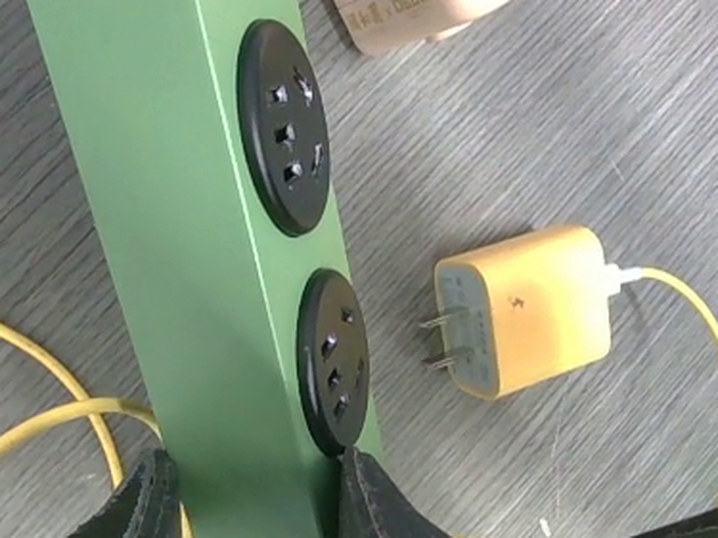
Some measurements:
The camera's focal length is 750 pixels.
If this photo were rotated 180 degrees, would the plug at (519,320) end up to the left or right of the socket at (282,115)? left
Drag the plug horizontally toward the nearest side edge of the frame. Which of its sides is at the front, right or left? right
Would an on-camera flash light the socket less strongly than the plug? no
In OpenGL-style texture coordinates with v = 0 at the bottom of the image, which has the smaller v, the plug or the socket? the plug
